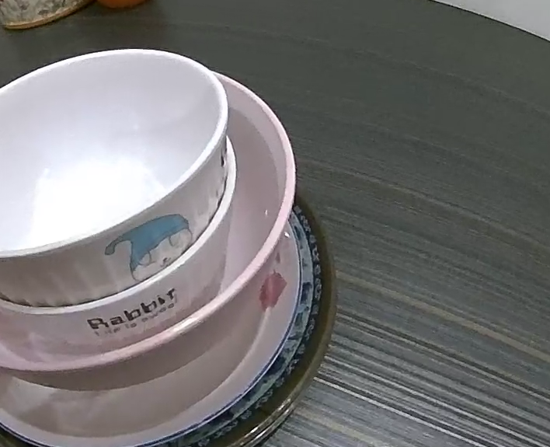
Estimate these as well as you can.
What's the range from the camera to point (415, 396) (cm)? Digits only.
21.1
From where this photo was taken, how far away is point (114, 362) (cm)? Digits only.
12.9
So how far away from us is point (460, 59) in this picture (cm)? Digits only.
39.6
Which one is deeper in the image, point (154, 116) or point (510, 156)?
point (510, 156)
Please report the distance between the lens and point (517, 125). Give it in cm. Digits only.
34.1
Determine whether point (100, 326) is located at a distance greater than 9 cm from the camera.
Yes
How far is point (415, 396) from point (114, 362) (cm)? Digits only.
14.7
